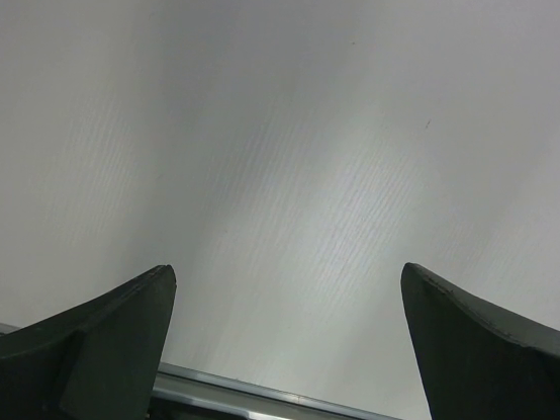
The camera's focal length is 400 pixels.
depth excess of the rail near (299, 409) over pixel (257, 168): 8.3 cm
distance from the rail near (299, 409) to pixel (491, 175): 28.1 cm
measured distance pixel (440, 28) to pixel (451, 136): 7.9 cm
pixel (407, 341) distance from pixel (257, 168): 22.2 cm
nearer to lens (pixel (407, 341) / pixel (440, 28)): pixel (440, 28)
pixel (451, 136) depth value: 31.2 cm
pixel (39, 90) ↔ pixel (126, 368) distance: 23.3 cm
